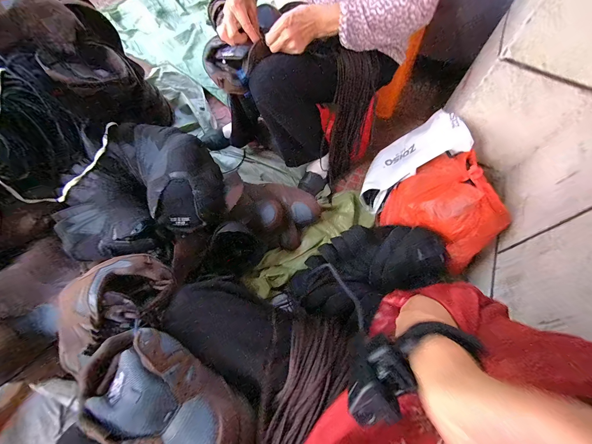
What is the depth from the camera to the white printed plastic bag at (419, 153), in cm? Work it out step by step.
Edge pixels: (360, 195), (466, 124)
Actual span across the line of sight ≈ 42.3 cm
Span in pixels = √((466 - 360)² + (195 - 124)²) = 128 px
Focal length ≈ 260 px
Depth = focal length · actual span / span in pixels = 260 · 42.3 / 128 = 85.9 cm
